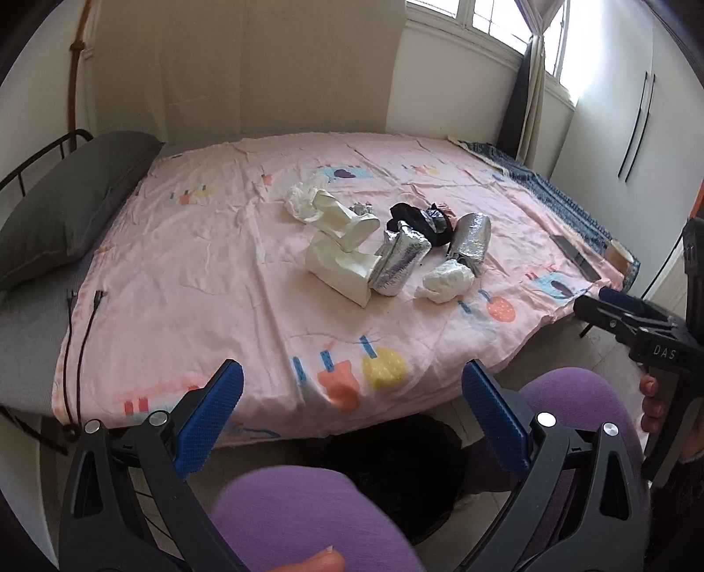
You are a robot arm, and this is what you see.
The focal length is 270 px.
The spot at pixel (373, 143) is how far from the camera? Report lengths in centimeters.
Its depth is about 83.0cm.
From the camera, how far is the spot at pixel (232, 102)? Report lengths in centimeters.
Around 73.7cm.
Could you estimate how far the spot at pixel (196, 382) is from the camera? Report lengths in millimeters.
Approximately 216mm.
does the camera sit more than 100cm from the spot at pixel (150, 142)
No.
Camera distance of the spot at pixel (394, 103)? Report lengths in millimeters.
Estimated at 933mm.
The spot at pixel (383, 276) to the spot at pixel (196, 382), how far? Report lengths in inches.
That's roughly 9.0in.
